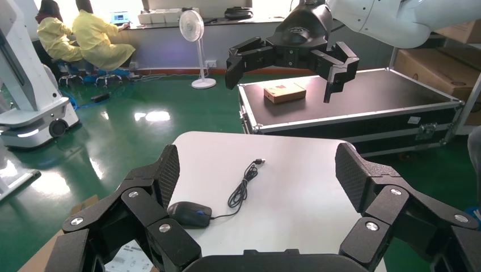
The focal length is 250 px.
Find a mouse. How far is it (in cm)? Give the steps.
Location: (191, 213)
Endpoints: (189, 202), (189, 228)
Apparent size = 228 - 202 = 26 px
True size ~ 5.7 cm
Depth = focal length * true size / apparent size = 250 * 5.7 / 26 = 54.8 cm
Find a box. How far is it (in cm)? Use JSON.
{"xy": [425, 64], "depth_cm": 192.8}
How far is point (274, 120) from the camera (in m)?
1.40
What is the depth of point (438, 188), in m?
1.72
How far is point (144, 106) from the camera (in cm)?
296.3
